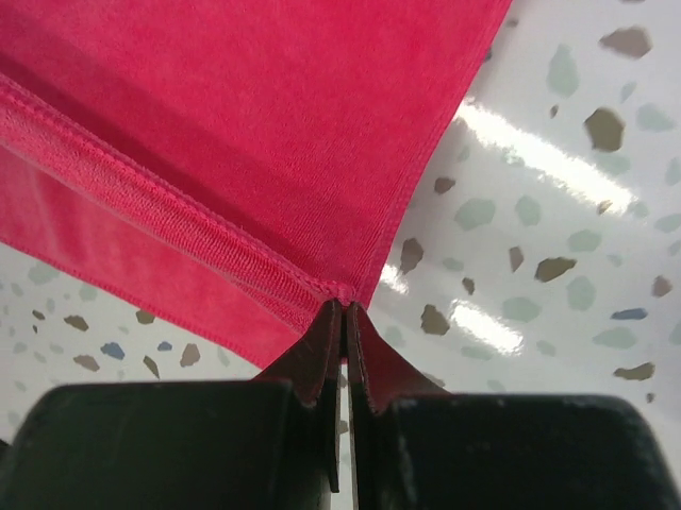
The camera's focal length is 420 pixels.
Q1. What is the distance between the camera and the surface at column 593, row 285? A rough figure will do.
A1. The picture puts the surface at column 593, row 285 at a depth of 22 centimeters.

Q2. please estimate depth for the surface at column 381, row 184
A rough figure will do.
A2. The depth of the surface at column 381, row 184 is 20 centimeters.

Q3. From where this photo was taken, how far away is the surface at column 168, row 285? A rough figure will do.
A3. The estimated depth of the surface at column 168, row 285 from the camera is 26 centimeters.

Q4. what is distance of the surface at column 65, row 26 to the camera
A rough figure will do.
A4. Relative to the camera, the surface at column 65, row 26 sits at a depth of 20 centimeters.

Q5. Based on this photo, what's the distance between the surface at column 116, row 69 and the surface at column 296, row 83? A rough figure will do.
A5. The estimated distance from the surface at column 296, row 83 to the surface at column 116, row 69 is 9 centimeters.

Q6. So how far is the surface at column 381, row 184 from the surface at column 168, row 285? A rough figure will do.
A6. The direct distance between the surface at column 381, row 184 and the surface at column 168, row 285 works out to 15 centimeters.

